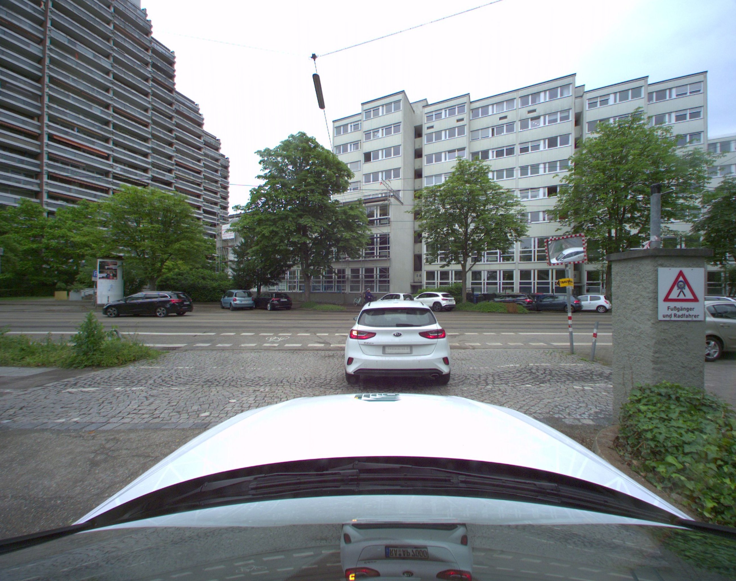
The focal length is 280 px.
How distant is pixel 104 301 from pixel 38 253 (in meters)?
26.2

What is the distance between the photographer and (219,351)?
25.2ft

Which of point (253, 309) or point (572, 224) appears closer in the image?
point (253, 309)

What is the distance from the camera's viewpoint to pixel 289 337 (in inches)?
381

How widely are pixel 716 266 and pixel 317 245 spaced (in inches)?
1805

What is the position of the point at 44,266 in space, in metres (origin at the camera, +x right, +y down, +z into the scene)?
(-46.82, -3.18, 39.18)

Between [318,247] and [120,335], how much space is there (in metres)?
16.4

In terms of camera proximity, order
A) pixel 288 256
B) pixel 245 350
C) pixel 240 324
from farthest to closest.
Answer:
pixel 288 256, pixel 240 324, pixel 245 350

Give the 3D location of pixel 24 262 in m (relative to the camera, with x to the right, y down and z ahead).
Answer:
(-40.53, -3.06, 32.03)

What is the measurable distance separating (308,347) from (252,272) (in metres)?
20.3

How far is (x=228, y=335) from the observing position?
9995 millimetres

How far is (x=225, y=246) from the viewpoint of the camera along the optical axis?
37.8 meters

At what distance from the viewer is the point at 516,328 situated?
1203 centimetres

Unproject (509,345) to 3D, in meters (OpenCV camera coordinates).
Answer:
(4.21, 1.74, 8.49)

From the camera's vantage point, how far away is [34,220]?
3315 cm

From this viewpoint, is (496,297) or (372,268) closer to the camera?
(496,297)

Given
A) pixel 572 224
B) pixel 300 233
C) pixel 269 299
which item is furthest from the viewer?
pixel 572 224

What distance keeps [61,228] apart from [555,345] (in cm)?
5092

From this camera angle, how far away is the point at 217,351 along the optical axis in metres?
7.66

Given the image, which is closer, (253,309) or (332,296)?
(253,309)

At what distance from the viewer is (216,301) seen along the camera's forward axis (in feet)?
90.6

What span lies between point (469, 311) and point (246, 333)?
1733 centimetres

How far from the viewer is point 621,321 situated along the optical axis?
307 centimetres
